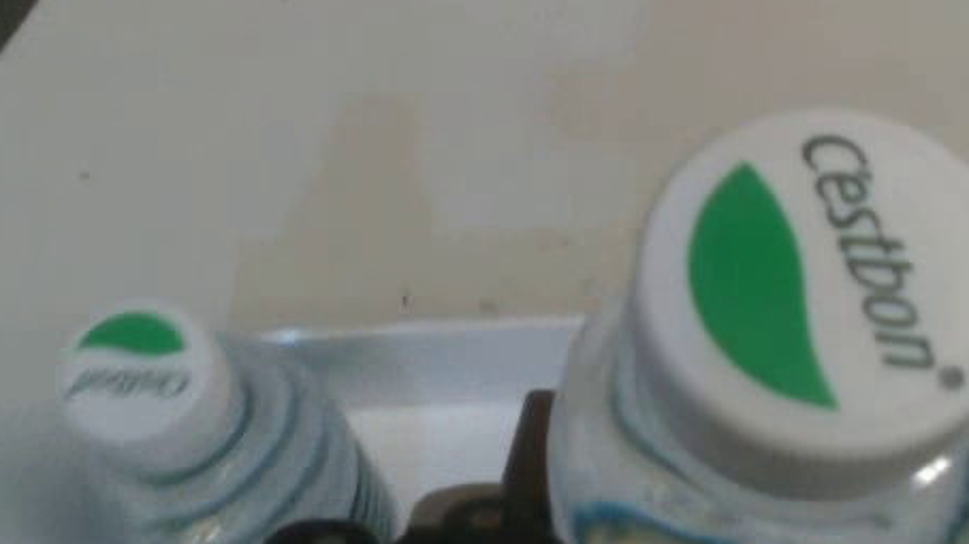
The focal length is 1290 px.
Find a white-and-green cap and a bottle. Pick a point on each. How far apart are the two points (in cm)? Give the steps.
White-and-green cap: at (146, 378), depth ≈ 26.4 cm
Bottle: at (216, 440), depth ≈ 28.3 cm
Gap across the image ≈ 1.9 cm
Depth gap = 28.3 − 26.4 = 1.9 cm
Total distance = √(gap across the image² + depth gap²) = √(1.9² + 1.9²) = 2.7 cm
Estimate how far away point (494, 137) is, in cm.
49.9
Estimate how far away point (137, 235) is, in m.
0.49
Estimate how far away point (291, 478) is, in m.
0.31
